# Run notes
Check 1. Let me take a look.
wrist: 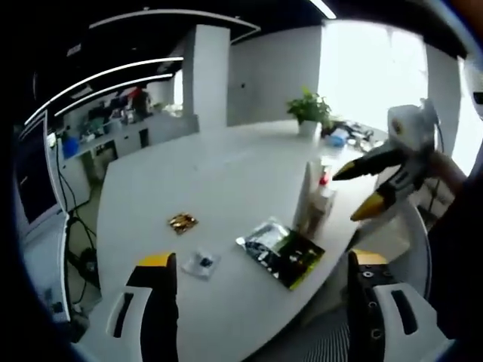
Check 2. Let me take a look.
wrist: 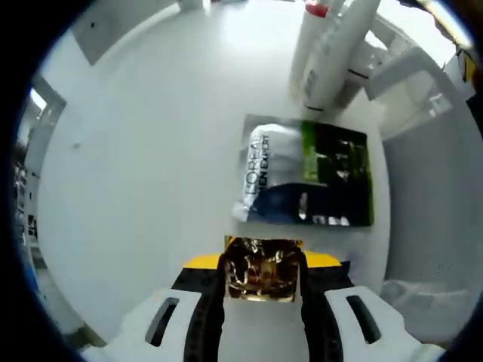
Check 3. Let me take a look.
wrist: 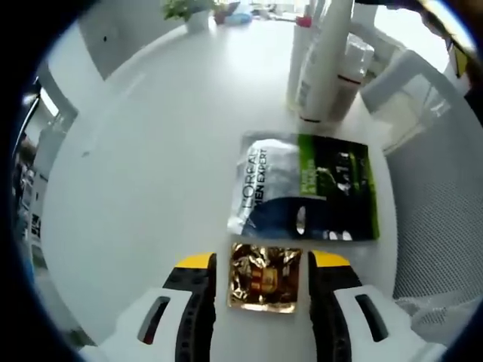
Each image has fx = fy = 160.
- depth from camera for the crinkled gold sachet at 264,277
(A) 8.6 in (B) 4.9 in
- (B)
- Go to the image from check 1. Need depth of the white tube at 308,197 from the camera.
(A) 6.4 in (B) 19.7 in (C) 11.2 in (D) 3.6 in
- (C)
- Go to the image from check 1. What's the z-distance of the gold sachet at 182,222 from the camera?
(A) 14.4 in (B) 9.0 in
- (A)
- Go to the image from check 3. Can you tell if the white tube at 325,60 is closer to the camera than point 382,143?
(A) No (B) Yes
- (B)
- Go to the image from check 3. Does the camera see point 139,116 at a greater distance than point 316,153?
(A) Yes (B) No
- (A)
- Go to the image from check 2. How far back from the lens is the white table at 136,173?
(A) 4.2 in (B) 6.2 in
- (B)
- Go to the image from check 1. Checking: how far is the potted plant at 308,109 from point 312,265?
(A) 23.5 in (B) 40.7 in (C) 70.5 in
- (B)
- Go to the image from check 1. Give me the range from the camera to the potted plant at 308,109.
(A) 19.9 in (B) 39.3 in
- (B)
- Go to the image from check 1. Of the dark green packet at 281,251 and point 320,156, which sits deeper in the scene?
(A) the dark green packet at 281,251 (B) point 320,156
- (B)
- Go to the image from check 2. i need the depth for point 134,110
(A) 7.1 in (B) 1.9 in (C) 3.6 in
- (A)
